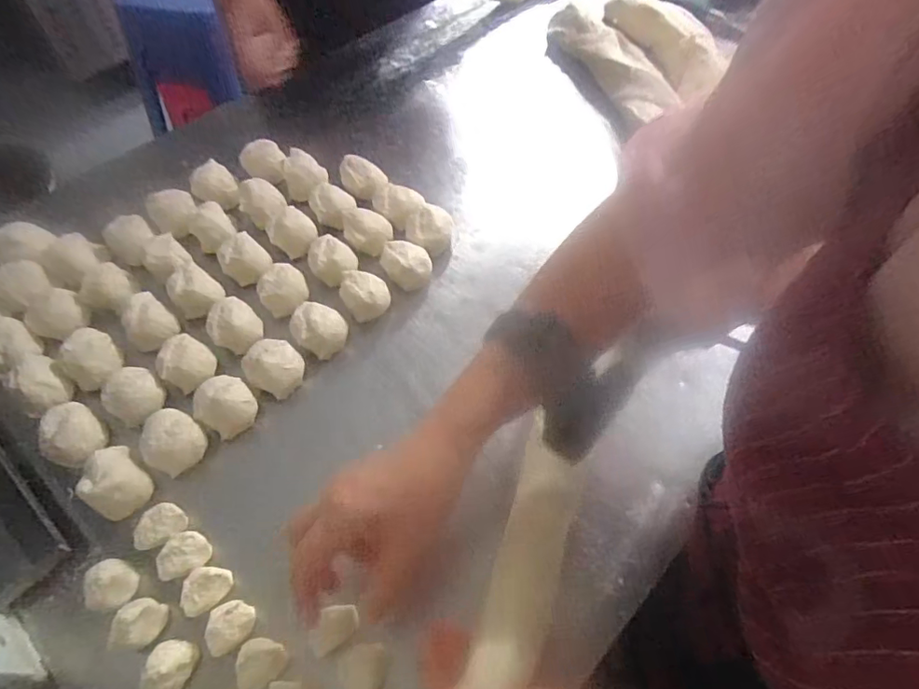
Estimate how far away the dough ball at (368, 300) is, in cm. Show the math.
Endpoints: (339, 296), (391, 296)
Real size ≈ 5.2 cm
Apparent size = 391 − 339 = 52 px
Focal length ≈ 530 px
Distance from the camera = focal length × real size / apparent size = 530 × 5.2 / 52 = 53.0 cm
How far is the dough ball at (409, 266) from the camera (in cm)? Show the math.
Endpoints: (379, 263), (432, 263)
Real size ≈ 5.5 cm
Apparent size = 432 − 379 = 53 px
Distance from the camera = focal length × real size / apparent size = 530 × 5.5 / 53 = 55.0 cm
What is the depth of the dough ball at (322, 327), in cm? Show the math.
Endpoints: (292, 313), (344, 346)
Real size ≈ 5.8 cm
Apparent size = √((344 − 292)² + (346 − 313)²) = 62 px
Distance from the camera = focal length × real size / apparent size = 530 × 5.8 / 62 = 49.6 cm
